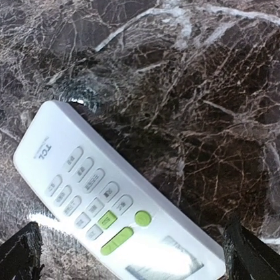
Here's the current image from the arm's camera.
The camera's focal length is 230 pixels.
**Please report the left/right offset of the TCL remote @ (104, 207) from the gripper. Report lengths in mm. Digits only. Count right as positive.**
-14

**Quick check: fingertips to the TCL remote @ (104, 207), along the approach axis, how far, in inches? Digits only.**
0.8

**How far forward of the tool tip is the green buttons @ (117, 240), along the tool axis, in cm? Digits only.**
1.0

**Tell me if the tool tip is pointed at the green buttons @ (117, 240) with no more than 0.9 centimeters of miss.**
No

